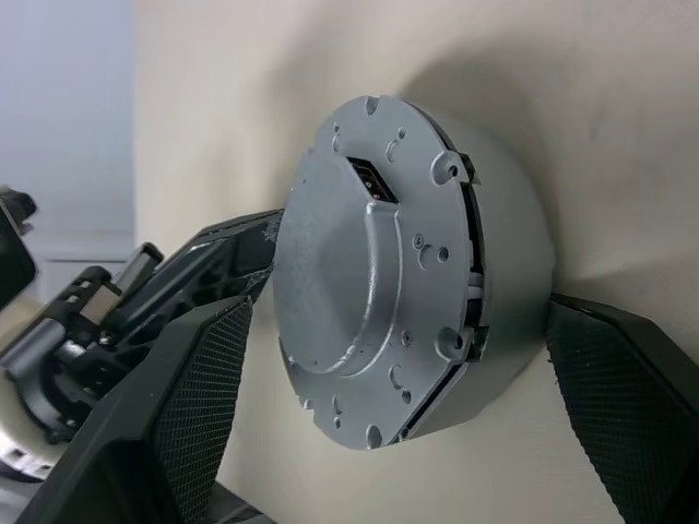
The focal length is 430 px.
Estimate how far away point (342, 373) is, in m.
0.109
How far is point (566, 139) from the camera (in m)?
0.096
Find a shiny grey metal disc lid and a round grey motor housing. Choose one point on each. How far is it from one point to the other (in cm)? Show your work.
Shiny grey metal disc lid: pixel (367, 273), depth: about 8.9 cm
Round grey motor housing: pixel (501, 273), depth: about 8.1 cm
Offset in the image plane: about 2.5 cm
Depth offset = 8.9 - 8.1 = 0.8 cm
Distance = sqrt(offset in the image plane^2 + depth offset^2) = sqrt(2.5^2 + 0.8^2) = 2.6 cm
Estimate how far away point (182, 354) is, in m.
0.067
